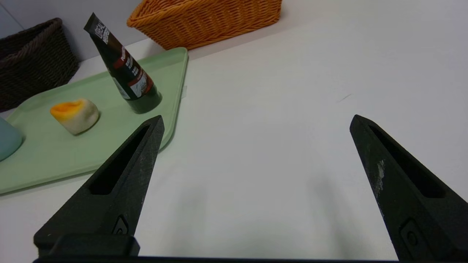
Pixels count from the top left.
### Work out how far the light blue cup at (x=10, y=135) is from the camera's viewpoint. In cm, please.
36.9

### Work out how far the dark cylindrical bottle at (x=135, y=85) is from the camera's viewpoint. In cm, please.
30.7

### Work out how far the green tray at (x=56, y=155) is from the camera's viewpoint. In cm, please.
32.7

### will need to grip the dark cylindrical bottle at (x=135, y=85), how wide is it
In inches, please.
1.3

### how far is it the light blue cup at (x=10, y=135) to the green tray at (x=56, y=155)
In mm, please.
115

